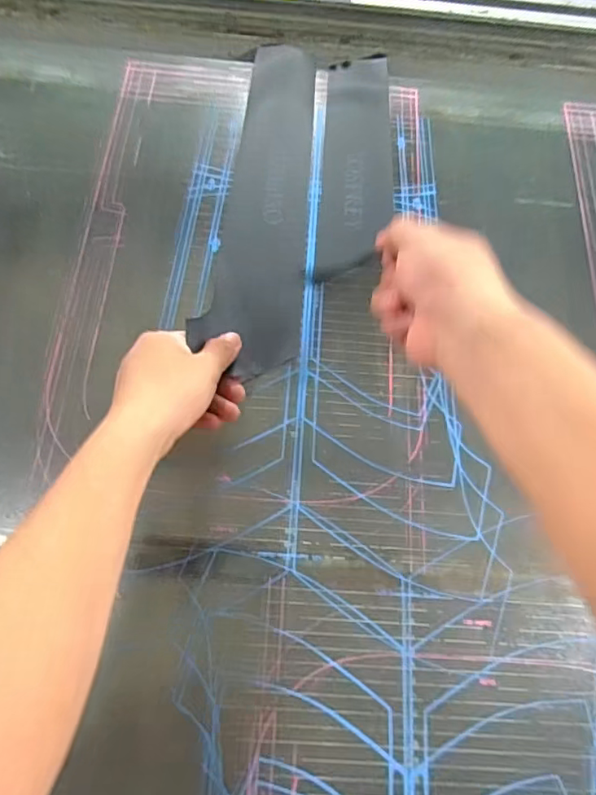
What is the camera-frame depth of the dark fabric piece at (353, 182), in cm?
55.2
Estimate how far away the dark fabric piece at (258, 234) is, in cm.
51.4
